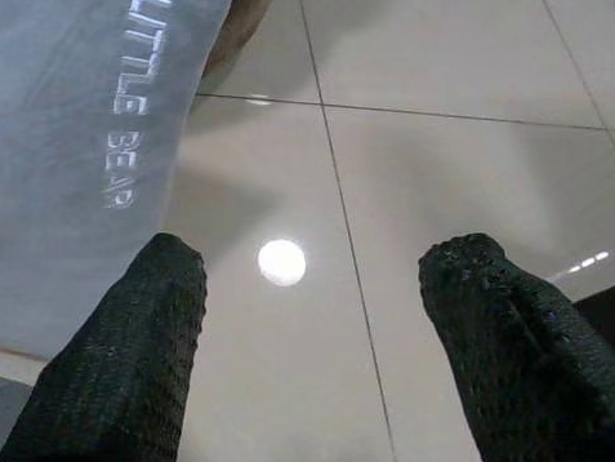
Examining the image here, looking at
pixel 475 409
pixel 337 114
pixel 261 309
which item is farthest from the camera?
pixel 337 114

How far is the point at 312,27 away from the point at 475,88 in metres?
0.30

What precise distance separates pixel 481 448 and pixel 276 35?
847 mm

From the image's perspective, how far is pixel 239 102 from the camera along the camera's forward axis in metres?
0.78

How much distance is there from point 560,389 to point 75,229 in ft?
1.24

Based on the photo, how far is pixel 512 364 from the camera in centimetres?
7.2

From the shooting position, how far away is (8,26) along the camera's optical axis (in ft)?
0.97

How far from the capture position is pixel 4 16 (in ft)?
0.96

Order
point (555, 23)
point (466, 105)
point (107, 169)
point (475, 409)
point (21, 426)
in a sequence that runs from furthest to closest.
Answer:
point (555, 23) → point (466, 105) → point (107, 169) → point (475, 409) → point (21, 426)

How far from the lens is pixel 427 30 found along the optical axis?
3.160 feet

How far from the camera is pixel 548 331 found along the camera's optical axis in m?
0.07

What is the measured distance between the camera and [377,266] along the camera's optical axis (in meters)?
0.73

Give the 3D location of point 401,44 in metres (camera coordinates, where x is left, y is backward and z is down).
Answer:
(-0.164, -0.926, -0.327)

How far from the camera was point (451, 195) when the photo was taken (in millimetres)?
825

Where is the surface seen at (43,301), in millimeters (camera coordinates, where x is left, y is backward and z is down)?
(220, -423, 59)

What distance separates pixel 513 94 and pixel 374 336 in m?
0.55

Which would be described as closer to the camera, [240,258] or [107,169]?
[107,169]

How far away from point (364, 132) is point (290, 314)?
1.085 ft

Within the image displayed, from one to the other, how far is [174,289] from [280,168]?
67.8 cm

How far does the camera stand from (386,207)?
0.78 metres

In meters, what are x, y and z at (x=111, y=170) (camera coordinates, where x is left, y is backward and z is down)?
(0.139, -0.362, -0.042)

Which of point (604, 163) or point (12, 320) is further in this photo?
point (604, 163)

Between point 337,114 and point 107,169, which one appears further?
point 337,114
